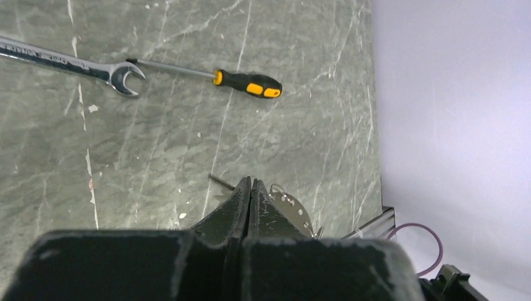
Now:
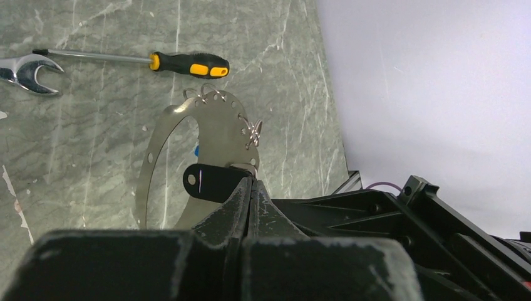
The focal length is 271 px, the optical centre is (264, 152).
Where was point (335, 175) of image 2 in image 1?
[369, 207]
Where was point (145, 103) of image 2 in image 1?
[203, 112]
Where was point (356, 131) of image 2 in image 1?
[397, 167]
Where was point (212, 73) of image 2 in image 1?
[266, 93]
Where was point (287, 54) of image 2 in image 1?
[337, 83]
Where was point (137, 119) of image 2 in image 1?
[194, 126]
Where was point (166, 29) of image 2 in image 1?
[232, 50]
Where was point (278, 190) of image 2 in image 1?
[309, 212]
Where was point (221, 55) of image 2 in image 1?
[276, 78]
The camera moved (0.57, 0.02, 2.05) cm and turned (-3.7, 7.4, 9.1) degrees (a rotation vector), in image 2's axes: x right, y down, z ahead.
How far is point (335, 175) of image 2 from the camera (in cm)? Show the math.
Same point in image 1: (369, 207)
Lens distortion: small
Without the rotation = (369, 207) rotated by (3.7, -7.4, -9.1) degrees = (335, 173)
Disparity in y = 173 − 175 = -2 px, too small to triangulate
Depth by eye ≈ 63.2 cm
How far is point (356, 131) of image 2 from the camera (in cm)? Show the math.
Same point in image 1: (397, 167)
Lens distortion: small
Without the rotation = (397, 167) rotated by (3.7, -7.4, -9.1) degrees = (355, 132)
Disparity in x = 355 − 356 = -1 px, too small to triangulate
Depth by eye ≈ 70.3 cm
